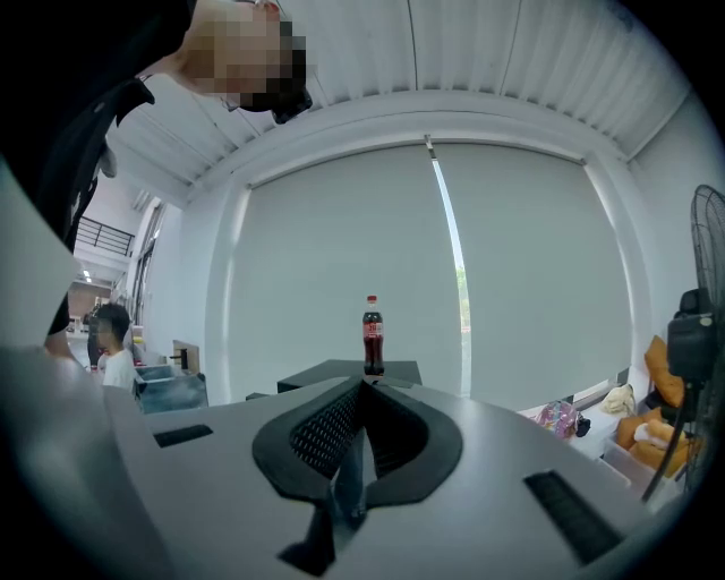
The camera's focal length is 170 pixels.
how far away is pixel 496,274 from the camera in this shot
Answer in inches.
Close to 32.7 inches.
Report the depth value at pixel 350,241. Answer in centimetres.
About 104.9 centimetres.
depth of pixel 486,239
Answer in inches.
Pixel 486,239 sits about 34.3 inches away.
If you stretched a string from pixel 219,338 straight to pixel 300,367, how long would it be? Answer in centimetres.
I'd say 77.2 centimetres.
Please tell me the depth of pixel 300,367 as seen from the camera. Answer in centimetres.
Approximately 99.2 centimetres.
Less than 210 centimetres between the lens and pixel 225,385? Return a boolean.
True
